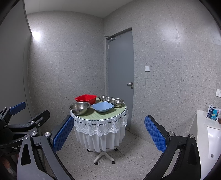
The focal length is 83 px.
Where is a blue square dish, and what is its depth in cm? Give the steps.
Pixel: (102, 106)
Edges: (93, 109), (113, 104)
Span in pixels = √((113 - 93)² + (109 - 104)²) = 21 px
Real span ≈ 19.2 cm
Distance = focal length · real span / span in pixels = 83 · 19.2 / 21 = 75.9 cm
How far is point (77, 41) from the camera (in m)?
1.624
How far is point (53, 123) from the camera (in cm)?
159.9
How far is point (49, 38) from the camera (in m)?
1.185
